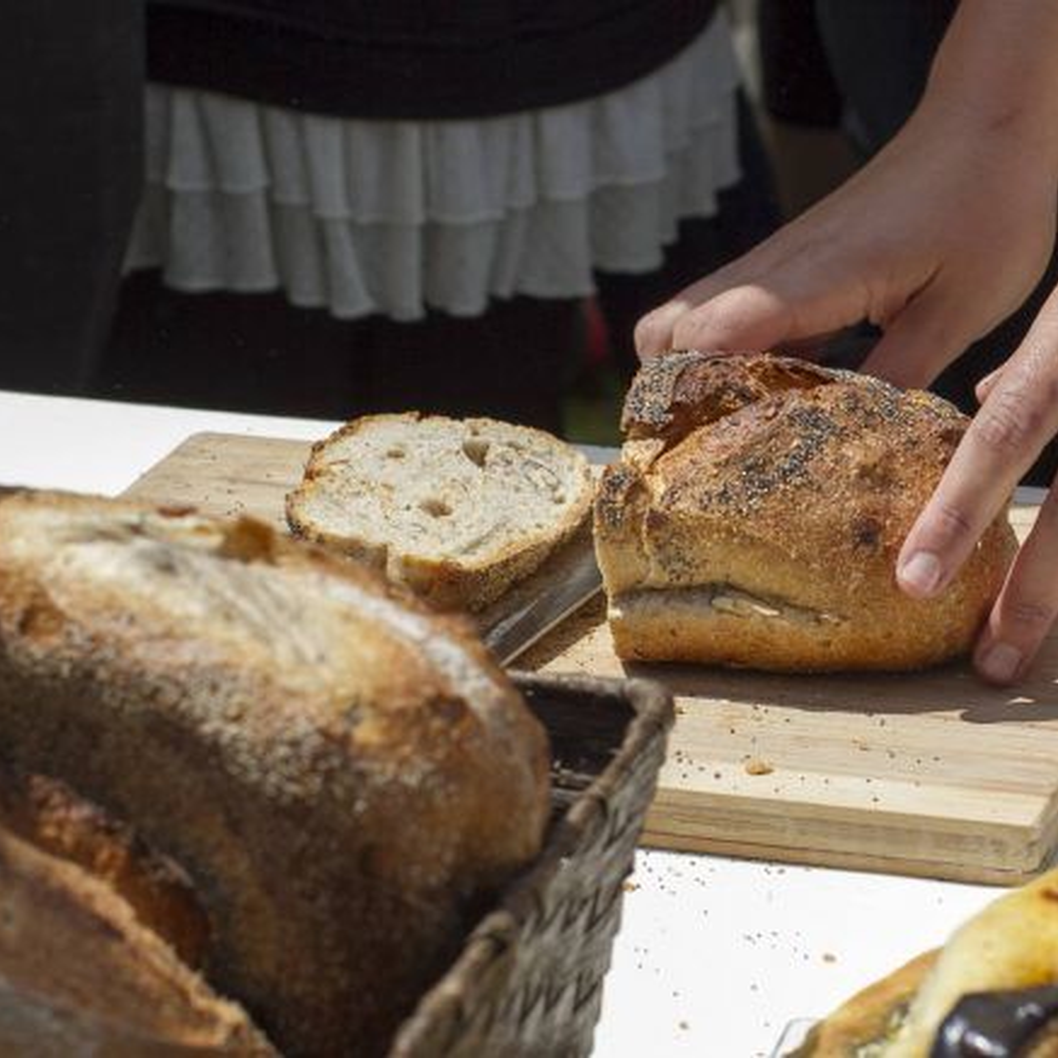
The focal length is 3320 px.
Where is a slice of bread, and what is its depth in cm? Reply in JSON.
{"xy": [444, 502], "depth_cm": 112.6}
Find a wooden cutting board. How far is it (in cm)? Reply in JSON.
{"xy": [809, 732], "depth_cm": 100.3}
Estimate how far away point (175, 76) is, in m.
1.499
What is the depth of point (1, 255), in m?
1.504
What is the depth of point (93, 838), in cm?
69.3
